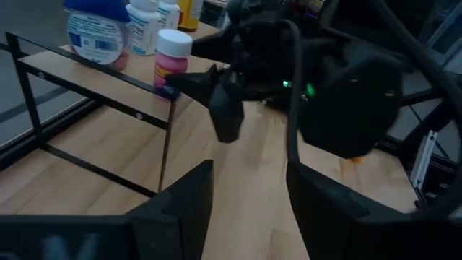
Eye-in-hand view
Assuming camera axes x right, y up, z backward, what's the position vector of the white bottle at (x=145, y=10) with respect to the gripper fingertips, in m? -0.135, 0.193, -0.222
